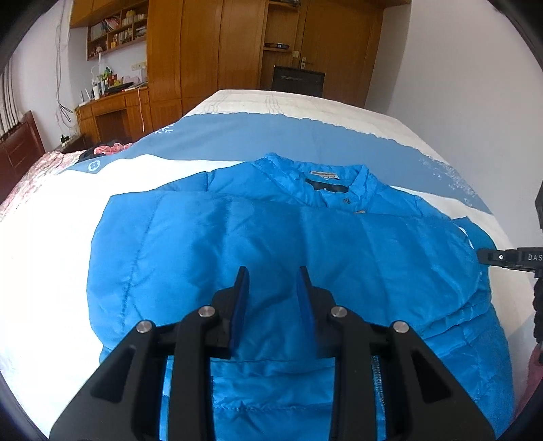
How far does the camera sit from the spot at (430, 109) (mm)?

1077 mm.

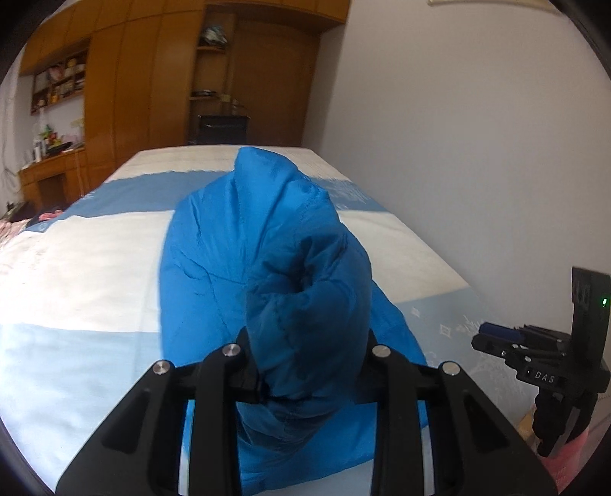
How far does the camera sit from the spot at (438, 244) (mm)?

980 mm.

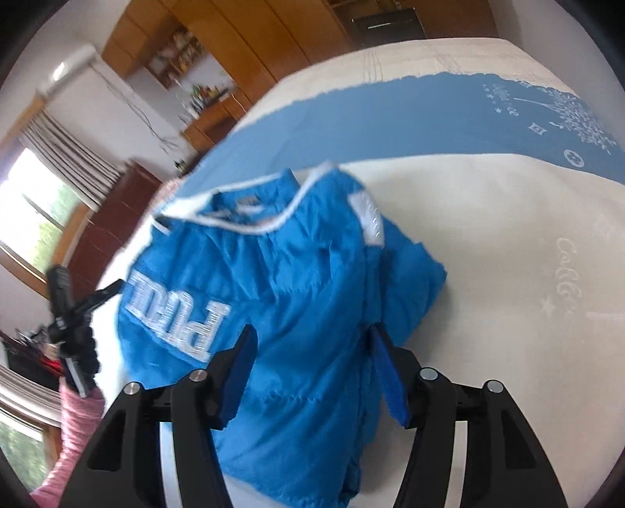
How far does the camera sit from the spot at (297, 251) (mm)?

177 mm.

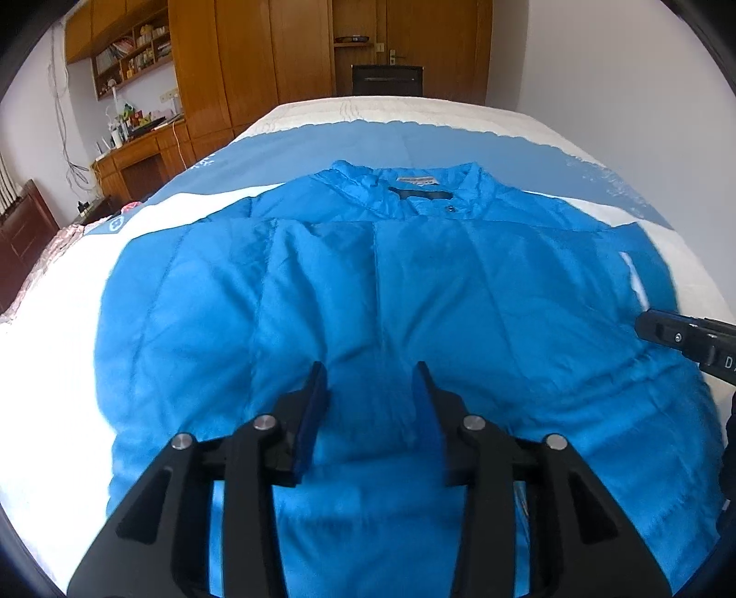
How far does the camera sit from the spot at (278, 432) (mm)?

73 mm.

